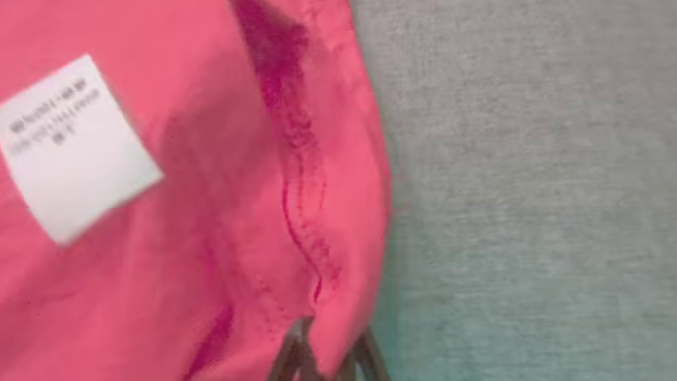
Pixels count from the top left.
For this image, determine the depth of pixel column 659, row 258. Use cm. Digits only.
13.2

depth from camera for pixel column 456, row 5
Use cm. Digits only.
19.1

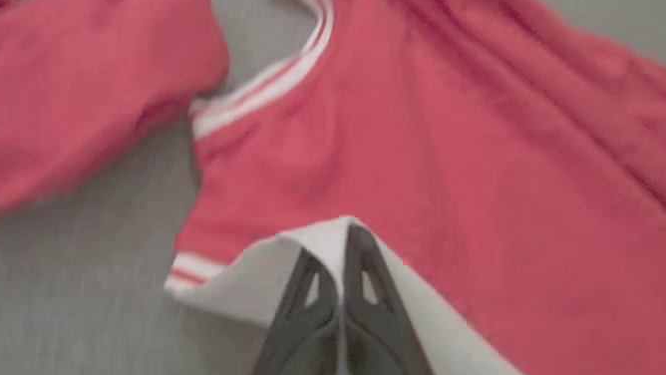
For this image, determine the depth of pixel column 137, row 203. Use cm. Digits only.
19.0

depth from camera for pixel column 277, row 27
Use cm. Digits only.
26.4

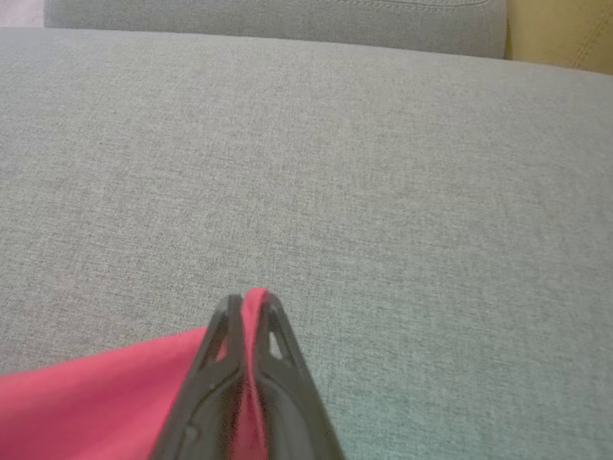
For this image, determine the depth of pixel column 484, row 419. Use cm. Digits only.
15.6

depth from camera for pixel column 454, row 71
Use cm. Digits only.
32.3

